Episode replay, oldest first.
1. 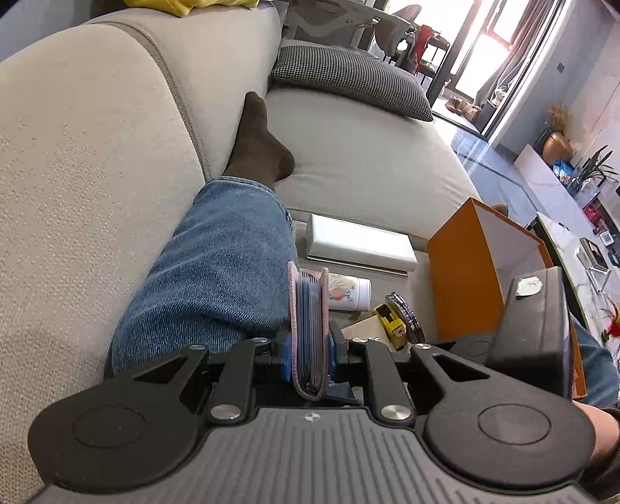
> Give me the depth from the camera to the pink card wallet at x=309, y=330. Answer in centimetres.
13.2 cm
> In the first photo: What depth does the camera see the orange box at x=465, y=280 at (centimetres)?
33.2 cm
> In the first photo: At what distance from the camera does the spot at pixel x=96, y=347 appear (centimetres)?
14.1 cm
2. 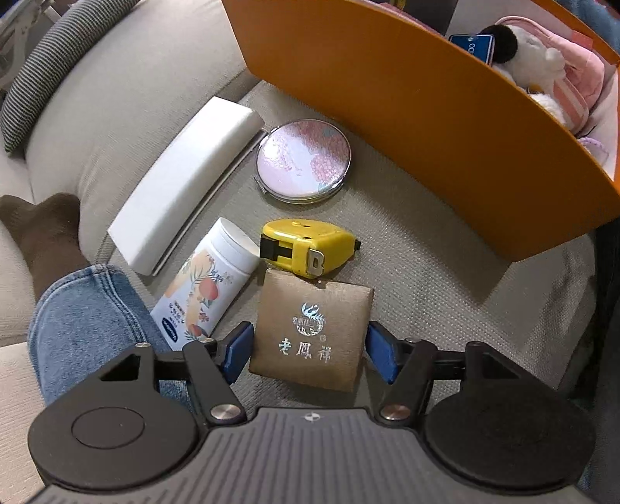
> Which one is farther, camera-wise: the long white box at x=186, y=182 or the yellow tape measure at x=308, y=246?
The long white box
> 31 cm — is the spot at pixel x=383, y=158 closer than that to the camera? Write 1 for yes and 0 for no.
1
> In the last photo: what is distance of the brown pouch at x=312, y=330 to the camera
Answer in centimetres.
14.0 cm
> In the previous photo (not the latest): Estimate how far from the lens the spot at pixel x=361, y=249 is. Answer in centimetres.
36.7 cm
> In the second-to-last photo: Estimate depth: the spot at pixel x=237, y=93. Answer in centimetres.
43.3 cm
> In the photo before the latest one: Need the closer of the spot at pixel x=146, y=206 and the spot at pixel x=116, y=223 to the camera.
The spot at pixel x=116, y=223
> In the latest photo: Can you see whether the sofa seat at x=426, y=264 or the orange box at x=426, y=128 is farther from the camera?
The sofa seat
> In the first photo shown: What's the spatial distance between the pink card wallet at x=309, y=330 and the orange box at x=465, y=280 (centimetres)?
28.0 cm
